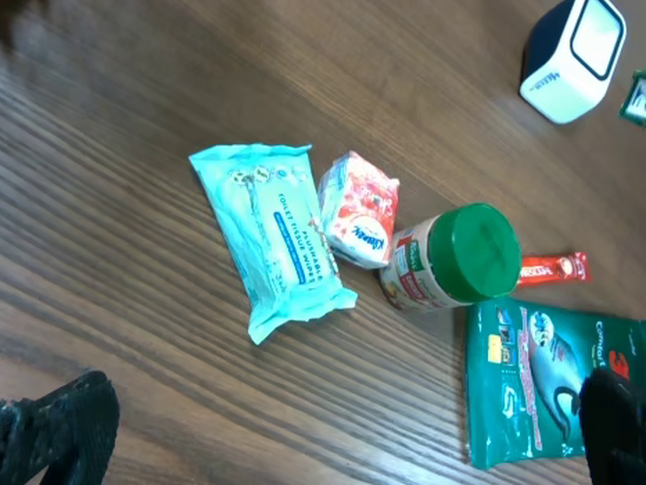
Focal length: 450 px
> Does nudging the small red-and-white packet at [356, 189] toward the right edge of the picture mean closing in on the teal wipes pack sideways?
no
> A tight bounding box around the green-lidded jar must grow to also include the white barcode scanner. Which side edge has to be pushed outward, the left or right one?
right
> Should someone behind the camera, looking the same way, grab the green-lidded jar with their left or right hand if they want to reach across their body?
left
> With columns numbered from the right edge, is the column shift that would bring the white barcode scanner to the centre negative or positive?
positive
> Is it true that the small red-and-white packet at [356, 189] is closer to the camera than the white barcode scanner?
yes
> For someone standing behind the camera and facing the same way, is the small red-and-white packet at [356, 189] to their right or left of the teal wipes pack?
right
